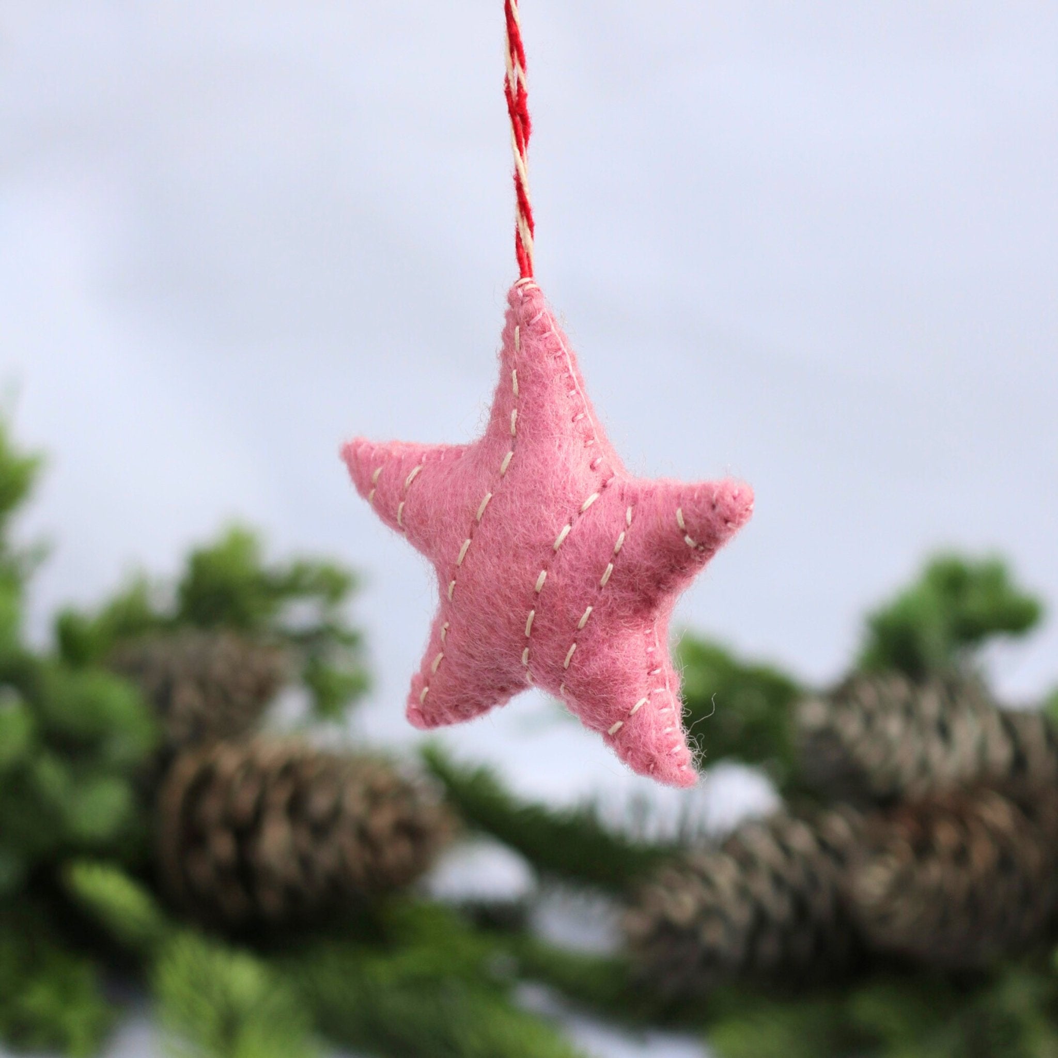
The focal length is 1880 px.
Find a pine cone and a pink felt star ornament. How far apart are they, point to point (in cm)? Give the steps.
Pine cone: at (289, 831), depth ≈ 46.4 cm
Pink felt star ornament: at (550, 555), depth ≈ 30.0 cm
Offset in the image plane ≈ 9.4 cm
Depth offset = 46.4 − 30.0 = 16.4 cm
Total distance = √(offset in the image plane² + depth offset²) = √(9.4² + 16.4²) = 18.9 cm
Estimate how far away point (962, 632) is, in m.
0.503
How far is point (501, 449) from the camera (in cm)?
30.5
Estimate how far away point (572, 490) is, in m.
0.301
